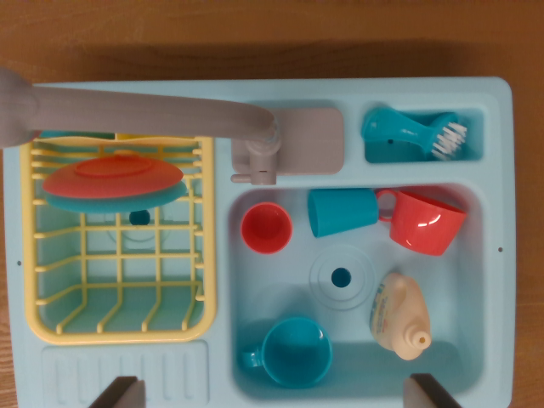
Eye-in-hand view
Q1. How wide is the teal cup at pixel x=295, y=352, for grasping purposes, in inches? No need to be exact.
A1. 2 inches

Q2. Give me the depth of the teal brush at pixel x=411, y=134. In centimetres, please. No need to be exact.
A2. 41 centimetres

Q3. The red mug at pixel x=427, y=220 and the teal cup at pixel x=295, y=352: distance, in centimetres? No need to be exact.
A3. 16 centimetres

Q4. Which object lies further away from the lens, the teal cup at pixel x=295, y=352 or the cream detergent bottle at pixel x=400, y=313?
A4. The teal cup

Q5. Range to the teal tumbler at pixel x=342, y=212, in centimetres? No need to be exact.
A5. 43 centimetres

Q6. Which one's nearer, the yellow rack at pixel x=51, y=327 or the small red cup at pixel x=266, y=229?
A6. The yellow rack

